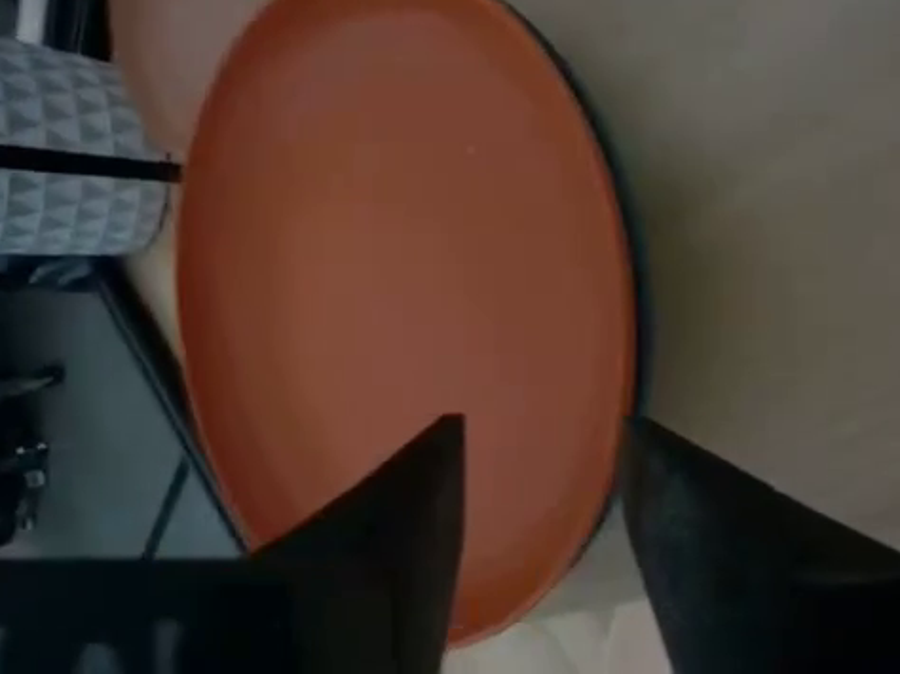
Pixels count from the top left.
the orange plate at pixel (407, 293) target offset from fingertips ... left 38 mm / up 5 mm / forward 82 mm
